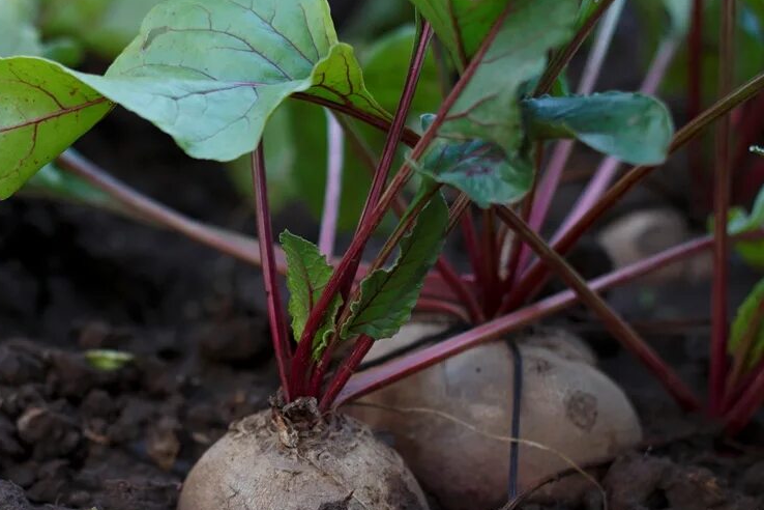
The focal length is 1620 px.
### For this image, determine the depth of the red stem near x=507, y=323. (Unit: m) Roughly is fine.
0.51

### I want to know how far the large green leaf near x=232, y=61 is from the camera. (Unit: m) Roughly is fine.
0.43

### How far back from the lens is pixel x=350, y=480 in m? Roughly is fine.
0.46

### How far is the exposed beet root near x=481, y=412 from where the picture was taken in m? Roughly is fine.
0.51

### Give the 3D distance separating the red stem near x=507, y=323 and pixel x=13, y=94. (Unit: m) Roughly is fine.
0.18

### Please estimate how far the exposed beet root near x=481, y=412 lies from the large green leaf near x=232, y=61. (Unit: m) Roughly is fine.
0.15

